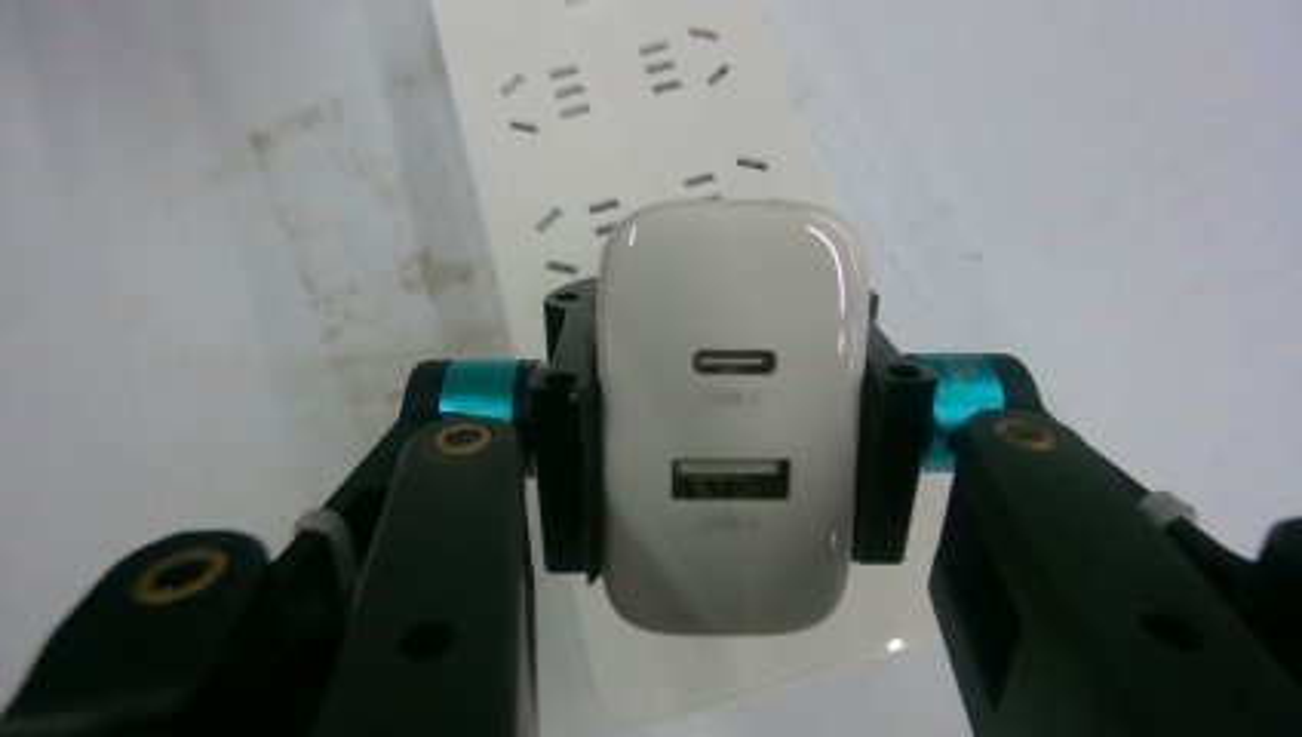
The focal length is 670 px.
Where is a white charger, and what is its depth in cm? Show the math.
Position in the image: (735, 277)
Endpoints: (732, 204), (732, 631)
Size in the image = 631 - 204 = 427 px
True size: about 5.9 cm
Distance = focal length * true size / size in the image = 670 * 5.9 / 427 = 9.3 cm
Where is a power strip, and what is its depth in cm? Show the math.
Position in the image: (624, 112)
Endpoints: (473, 181), (792, 102)
Size in the image = sqrt((792 - 473)^2 + (181 - 102)^2) = 329 px
True size: about 8.5 cm
Distance = focal length * true size / size in the image = 670 * 8.5 / 329 = 17.3 cm
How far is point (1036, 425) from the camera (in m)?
0.08
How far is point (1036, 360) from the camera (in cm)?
18.3
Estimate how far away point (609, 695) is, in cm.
13.7
